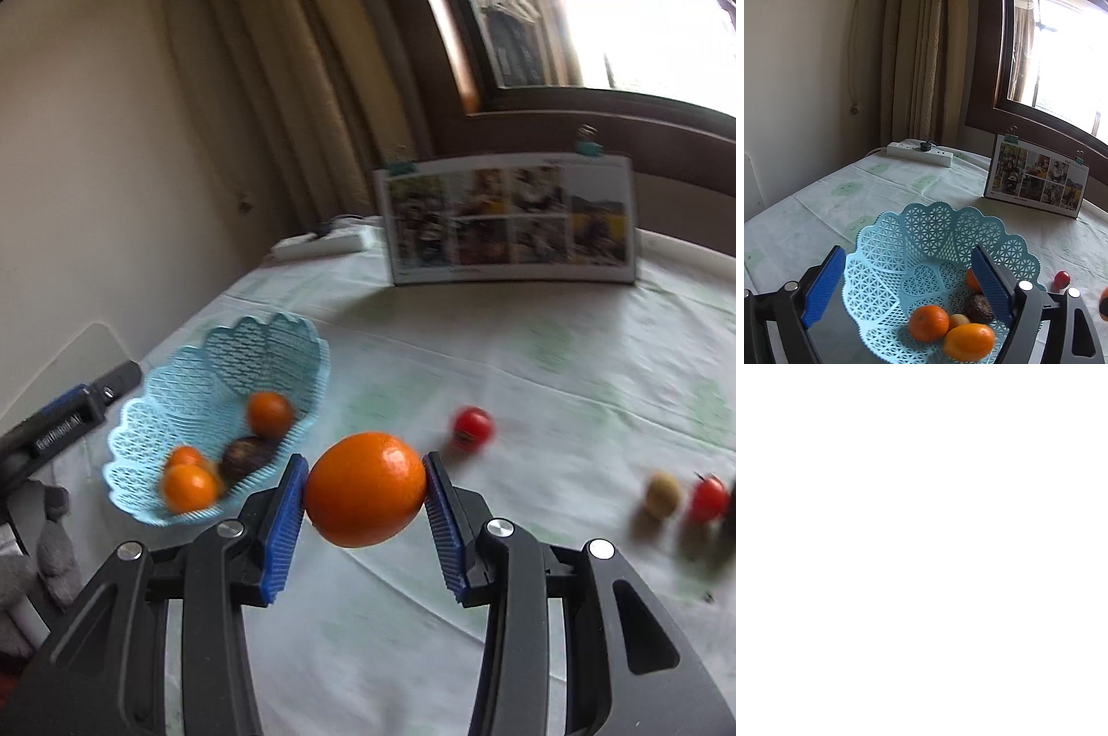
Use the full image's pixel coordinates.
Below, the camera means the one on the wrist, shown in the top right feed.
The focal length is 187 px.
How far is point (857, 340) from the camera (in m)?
0.14
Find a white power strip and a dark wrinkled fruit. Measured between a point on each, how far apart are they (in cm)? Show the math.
White power strip: at (919, 152), depth ≈ 49.6 cm
Dark wrinkled fruit: at (978, 308), depth ≈ 15.3 cm
Difference in the image plane ≈ 23.9 cm
Depth difference = 49.6 − 15.3 = 34.3 cm
Straight-line distance = √(difference in the image plane² + depth difference²) = √(23.9² + 34.3²) = 41.8 cm
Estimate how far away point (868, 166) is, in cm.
45.5
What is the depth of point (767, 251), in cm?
21.2
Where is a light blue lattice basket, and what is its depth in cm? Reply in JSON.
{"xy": [933, 230], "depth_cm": 25.2}
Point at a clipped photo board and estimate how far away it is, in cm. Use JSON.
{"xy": [1036, 176], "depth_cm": 34.4}
